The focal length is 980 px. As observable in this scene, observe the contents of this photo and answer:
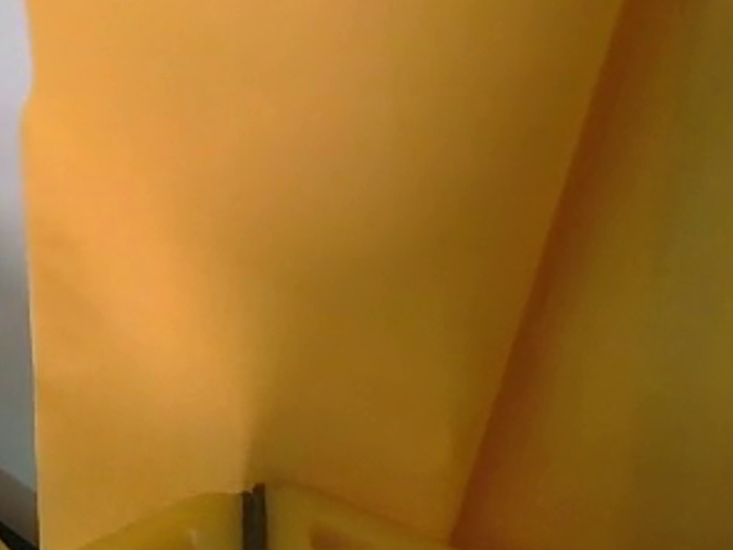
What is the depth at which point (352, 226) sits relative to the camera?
76mm

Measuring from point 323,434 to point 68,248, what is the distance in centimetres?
3.4

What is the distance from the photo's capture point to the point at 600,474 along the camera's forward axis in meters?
0.08

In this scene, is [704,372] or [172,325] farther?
[172,325]

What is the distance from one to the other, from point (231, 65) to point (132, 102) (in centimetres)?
1.3

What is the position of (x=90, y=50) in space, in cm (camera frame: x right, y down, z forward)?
(-2.5, -2.1, 8.7)

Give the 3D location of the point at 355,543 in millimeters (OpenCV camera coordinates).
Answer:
(-1, 21, 81)

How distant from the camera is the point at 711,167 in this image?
0.06m

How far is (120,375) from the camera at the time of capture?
3.96 inches

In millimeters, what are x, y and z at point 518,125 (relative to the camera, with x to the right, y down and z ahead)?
(10, -10, 66)

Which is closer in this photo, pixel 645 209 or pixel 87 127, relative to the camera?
pixel 645 209

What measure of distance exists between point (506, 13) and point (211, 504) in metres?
0.05

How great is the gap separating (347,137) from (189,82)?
0.053 ft

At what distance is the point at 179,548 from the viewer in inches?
3.16

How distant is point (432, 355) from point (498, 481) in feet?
0.04

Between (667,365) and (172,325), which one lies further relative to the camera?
(172,325)

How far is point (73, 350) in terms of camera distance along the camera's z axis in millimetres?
106

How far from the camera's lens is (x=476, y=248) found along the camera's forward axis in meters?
0.07

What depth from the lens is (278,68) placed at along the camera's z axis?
0.07m

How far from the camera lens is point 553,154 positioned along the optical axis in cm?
6.6
